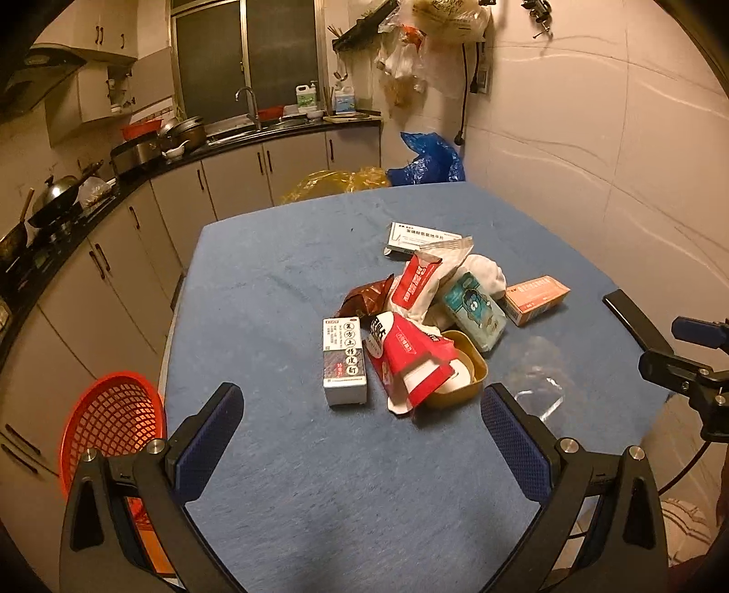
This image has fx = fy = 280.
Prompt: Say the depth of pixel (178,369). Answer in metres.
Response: 0.264 metres or so.

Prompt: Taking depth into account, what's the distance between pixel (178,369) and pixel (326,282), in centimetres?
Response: 22.2 centimetres or so.

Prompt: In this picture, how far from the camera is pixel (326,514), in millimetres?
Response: Roughly 165 millimetres.

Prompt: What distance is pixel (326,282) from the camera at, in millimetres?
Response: I'd say 375 millimetres.

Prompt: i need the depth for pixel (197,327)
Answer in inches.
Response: Roughly 12.3 inches from the viewpoint.

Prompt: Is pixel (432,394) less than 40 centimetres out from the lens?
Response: Yes

